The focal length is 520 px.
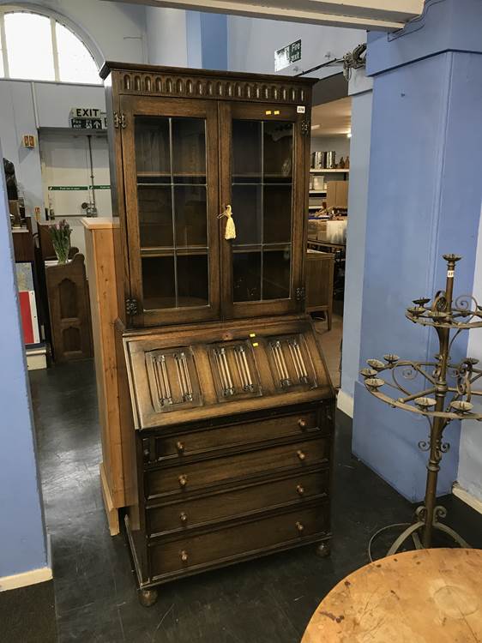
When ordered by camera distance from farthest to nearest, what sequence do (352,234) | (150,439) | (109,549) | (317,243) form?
1. (317,243)
2. (352,234)
3. (109,549)
4. (150,439)

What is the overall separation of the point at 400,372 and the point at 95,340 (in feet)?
5.20

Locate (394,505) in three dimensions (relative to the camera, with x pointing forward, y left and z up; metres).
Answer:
(2.74, -0.81, -0.97)

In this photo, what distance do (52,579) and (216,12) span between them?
2.52 metres

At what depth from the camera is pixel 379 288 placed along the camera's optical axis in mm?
2877

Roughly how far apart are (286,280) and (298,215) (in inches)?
11.6

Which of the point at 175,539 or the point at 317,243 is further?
the point at 317,243

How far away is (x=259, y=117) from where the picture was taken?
212 cm

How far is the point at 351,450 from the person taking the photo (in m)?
3.29

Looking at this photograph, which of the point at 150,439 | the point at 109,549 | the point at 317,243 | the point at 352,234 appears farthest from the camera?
the point at 317,243

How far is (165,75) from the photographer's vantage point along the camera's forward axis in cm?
193

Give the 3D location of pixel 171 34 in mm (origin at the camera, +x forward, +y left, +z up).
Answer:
(5773, 770, 3198)

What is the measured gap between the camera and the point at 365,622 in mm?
1275

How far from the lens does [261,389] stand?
215 centimetres

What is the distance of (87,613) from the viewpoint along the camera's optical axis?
6.77ft

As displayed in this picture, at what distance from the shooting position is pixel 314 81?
2141 mm

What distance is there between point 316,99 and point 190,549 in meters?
3.81

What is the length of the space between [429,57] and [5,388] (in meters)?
2.35

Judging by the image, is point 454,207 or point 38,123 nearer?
point 454,207

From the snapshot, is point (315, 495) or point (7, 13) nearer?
point (315, 495)

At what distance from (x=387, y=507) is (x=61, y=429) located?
7.30 ft

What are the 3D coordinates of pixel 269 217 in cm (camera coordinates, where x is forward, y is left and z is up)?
(229, -13, 46)

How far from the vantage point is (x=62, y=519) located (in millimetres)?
2658
